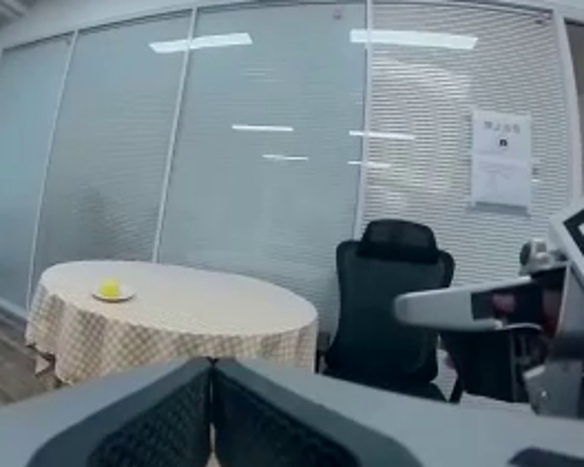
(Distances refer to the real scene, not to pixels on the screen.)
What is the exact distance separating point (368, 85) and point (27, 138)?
8.259 feet

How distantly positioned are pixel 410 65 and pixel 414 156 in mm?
492

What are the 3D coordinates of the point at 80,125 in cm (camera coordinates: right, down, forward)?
(-146.9, -76.7, 195.5)

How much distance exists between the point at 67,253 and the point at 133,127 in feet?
3.28

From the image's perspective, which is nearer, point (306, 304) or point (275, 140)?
point (306, 304)

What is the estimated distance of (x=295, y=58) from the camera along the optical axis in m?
1.76

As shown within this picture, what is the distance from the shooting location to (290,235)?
68.72 inches

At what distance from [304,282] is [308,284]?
0.03 meters

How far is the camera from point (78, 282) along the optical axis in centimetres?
92.0

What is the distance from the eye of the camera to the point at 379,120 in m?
1.69

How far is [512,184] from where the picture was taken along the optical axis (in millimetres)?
1581

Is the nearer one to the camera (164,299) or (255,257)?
(164,299)

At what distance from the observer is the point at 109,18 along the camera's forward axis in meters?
1.93

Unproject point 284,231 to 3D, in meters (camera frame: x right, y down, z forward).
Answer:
(-0.038, -0.011, 1.750)

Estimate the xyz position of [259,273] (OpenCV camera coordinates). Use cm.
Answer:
(-16.4, 21.1, 176.3)

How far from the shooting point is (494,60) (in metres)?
1.60

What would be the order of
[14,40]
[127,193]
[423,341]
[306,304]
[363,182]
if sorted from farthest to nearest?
[14,40] → [127,193] → [363,182] → [423,341] → [306,304]

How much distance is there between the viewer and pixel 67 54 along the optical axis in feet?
6.56

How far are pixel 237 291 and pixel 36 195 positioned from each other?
6.150 ft

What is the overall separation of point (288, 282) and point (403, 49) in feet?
4.51

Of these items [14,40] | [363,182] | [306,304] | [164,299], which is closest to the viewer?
[164,299]

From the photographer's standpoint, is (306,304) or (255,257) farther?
(255,257)

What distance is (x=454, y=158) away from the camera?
1634 millimetres
